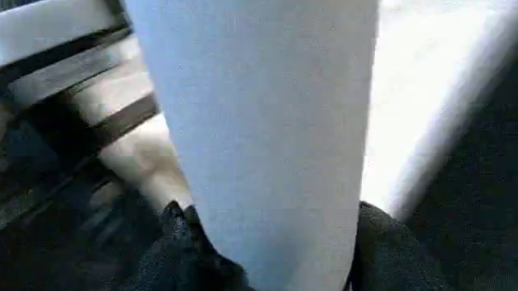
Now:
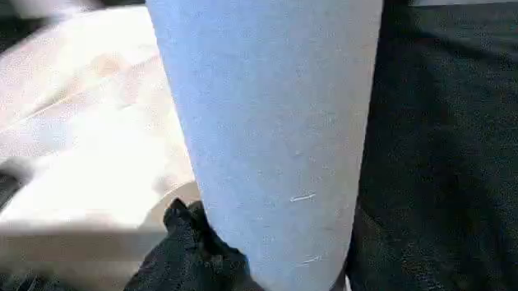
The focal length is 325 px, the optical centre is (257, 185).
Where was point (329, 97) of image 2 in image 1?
moved
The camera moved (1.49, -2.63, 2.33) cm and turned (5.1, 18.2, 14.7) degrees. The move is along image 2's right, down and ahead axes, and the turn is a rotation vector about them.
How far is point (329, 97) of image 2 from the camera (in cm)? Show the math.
Match in image 1: it moved, so can't triangulate
Estimated depth ≈ 6.0 cm
